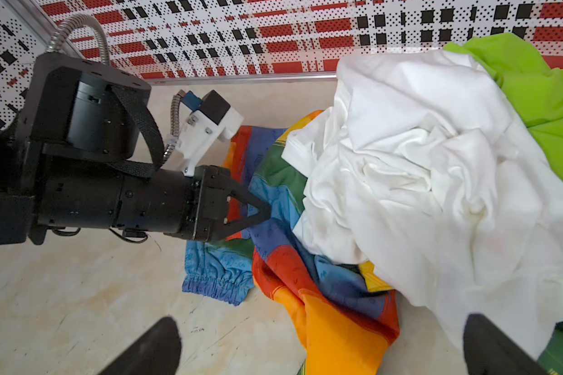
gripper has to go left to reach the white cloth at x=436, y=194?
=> no
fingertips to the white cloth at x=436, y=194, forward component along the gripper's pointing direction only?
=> 14.7 cm
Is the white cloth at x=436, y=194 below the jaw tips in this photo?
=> no
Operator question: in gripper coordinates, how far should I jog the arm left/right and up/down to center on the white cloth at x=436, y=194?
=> 9.4 cm right, then 4.5 cm down
